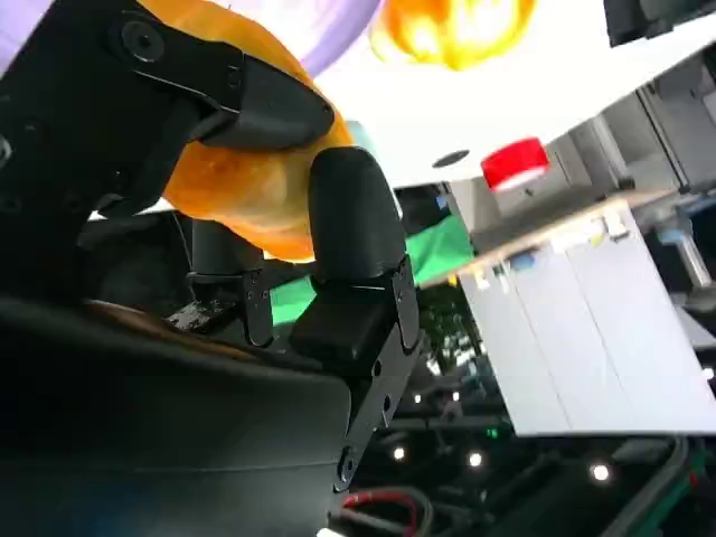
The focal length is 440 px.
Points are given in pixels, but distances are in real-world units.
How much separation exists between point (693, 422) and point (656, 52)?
2204 millimetres

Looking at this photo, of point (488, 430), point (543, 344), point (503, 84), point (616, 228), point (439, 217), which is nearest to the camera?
point (503, 84)

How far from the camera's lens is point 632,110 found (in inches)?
82.93

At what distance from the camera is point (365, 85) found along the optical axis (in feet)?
1.15

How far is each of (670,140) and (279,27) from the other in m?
2.48

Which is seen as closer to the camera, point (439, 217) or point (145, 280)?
point (145, 280)

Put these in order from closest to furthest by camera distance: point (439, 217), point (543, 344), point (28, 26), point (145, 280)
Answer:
point (28, 26), point (145, 280), point (439, 217), point (543, 344)

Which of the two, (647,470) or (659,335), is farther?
(647,470)

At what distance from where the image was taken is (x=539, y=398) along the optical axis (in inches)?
103.13

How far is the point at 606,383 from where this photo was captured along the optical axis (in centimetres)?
226.6

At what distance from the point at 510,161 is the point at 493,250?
1447 millimetres

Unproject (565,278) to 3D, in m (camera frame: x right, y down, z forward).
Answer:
(1.044, 0.027, 2.204)

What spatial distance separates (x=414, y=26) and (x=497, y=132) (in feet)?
1.11

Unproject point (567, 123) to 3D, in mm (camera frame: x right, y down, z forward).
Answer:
(299, -213, 622)

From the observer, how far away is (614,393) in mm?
2252

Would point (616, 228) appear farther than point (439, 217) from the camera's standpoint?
Yes

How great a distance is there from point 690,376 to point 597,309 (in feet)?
1.55

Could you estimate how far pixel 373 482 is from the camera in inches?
165.04

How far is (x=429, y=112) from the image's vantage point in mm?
437

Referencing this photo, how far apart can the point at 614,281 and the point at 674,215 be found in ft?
1.62

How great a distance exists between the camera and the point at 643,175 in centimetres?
210.0

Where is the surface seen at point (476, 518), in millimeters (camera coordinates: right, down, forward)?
(794, 1665, 2938)

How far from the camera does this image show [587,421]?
2.43m
